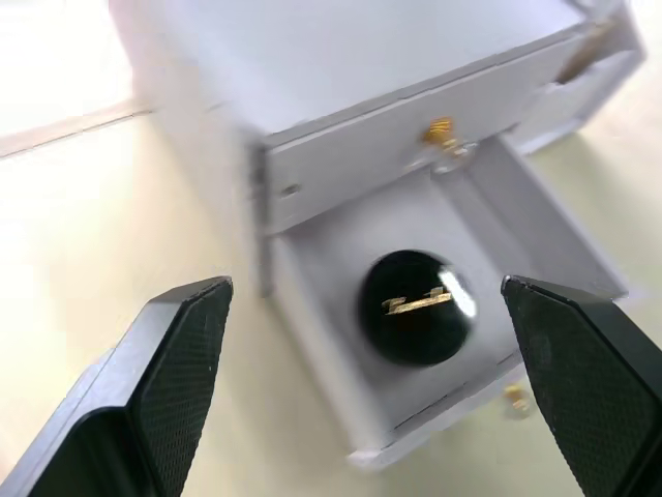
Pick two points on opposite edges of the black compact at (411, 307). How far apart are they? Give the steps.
Physical size ≈ 4.8 cm
Endpoints: (360, 290), (470, 327)
Size in the image = √((470 − 360)² + (327 − 290)²) = 116 px
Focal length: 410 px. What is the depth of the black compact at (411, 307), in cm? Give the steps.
Distance from the camera = focal length × physical size / size in the image = 410 × 4.8 / 116 = 17.0 cm
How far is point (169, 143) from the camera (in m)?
0.255
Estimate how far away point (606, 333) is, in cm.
6.7
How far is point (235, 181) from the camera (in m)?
0.137
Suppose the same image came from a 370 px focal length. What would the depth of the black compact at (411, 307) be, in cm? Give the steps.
Distance from the camera = focal length × physical size / size in the image = 370 × 4.8 / 116 = 15.3 cm
